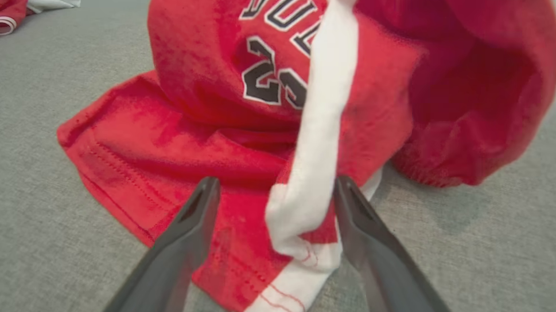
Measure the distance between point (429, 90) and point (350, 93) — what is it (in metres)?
0.042

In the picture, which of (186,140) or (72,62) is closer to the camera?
(186,140)

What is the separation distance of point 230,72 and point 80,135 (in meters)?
0.088

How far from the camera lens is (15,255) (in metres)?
0.119

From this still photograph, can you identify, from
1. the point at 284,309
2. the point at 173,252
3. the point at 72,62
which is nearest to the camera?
the point at 173,252

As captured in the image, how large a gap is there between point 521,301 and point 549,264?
25 millimetres

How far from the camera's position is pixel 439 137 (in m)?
0.120

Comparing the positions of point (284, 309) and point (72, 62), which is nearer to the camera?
point (284, 309)

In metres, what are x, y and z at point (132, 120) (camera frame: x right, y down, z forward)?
(-0.075, -0.018, 0.143)

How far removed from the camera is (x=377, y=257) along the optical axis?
0.243 feet

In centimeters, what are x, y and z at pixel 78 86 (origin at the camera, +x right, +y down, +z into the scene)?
(-15.4, -5.4, 21.0)

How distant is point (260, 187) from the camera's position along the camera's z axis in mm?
134

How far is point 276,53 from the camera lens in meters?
0.102

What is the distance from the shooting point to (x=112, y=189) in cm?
13.6

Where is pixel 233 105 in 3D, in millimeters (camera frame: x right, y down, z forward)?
(-19, -22, 123)

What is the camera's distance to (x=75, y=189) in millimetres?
143

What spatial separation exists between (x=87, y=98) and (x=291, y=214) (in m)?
0.189

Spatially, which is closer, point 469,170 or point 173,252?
point 173,252

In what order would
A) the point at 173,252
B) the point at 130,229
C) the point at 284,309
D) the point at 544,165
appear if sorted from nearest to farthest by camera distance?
the point at 173,252
the point at 284,309
the point at 130,229
the point at 544,165

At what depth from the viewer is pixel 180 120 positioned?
150 mm

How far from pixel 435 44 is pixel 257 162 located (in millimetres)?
82

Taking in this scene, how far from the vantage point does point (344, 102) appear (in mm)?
95

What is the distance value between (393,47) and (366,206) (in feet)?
0.185
